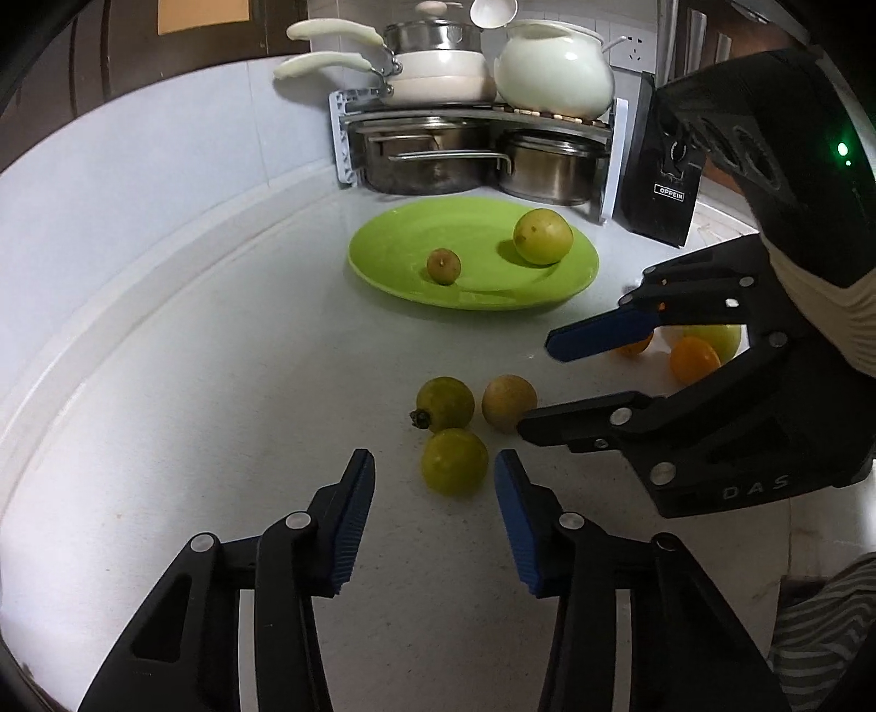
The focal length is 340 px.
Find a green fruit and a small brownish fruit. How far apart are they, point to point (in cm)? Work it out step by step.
Green fruit: pixel (454, 460), depth ≈ 13.5 cm
Small brownish fruit: pixel (442, 265), depth ≈ 23.7 cm
Offset in the image plane ≈ 11.4 cm
Depth offset = 23.7 - 13.5 = 10.2 cm
Straight-line distance = sqrt(offset in the image plane^2 + depth offset^2) = sqrt(11.4^2 + 10.2^2) = 15.3 cm
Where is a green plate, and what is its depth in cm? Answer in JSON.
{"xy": [390, 248], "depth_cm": 29.1}
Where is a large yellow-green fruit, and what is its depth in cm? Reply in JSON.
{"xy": [542, 236], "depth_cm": 24.1}
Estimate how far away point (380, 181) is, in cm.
42.7
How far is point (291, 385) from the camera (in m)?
0.19
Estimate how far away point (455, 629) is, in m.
0.10
